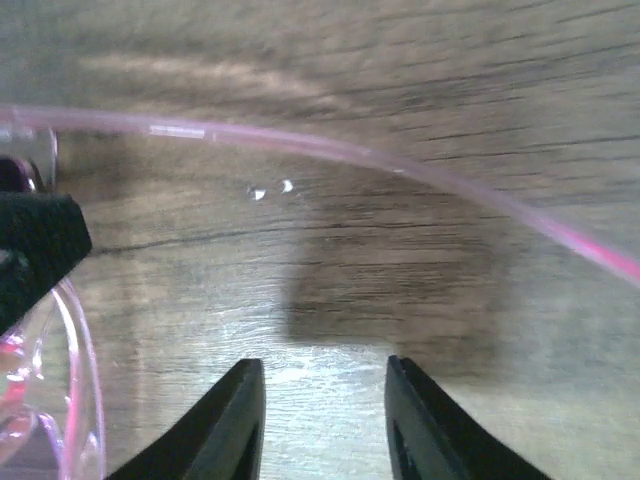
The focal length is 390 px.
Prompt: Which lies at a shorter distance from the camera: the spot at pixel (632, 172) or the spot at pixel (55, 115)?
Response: The spot at pixel (632, 172).

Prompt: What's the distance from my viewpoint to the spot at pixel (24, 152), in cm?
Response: Around 11.1 centimeters.

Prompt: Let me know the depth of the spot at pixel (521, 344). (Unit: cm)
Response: Around 9.2 centimeters.

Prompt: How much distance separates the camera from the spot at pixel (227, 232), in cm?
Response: Around 10.3 centimeters.

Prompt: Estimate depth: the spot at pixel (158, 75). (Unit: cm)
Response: Around 9.6 centimeters.

